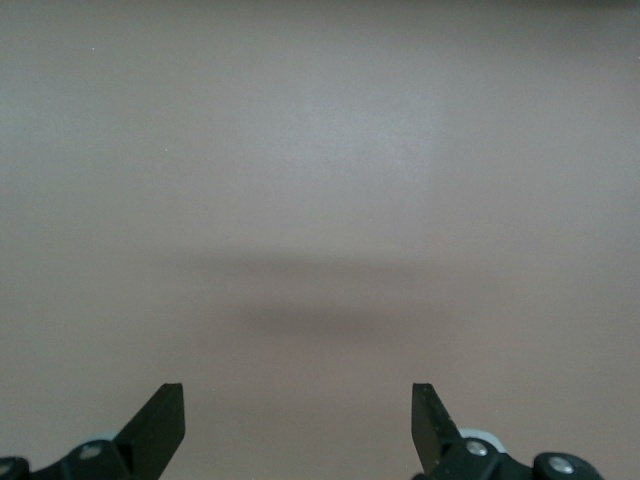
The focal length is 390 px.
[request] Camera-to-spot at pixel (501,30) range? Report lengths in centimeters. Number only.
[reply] 52.0
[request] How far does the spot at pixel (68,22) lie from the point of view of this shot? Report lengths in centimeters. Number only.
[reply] 53.7
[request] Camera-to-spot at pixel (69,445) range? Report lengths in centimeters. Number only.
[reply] 62.7
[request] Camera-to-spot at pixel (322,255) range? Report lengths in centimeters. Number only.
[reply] 57.3
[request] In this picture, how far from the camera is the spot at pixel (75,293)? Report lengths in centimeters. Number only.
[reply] 59.2
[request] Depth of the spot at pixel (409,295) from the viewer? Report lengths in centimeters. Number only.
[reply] 57.8
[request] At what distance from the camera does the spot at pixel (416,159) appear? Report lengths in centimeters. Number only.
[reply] 55.0
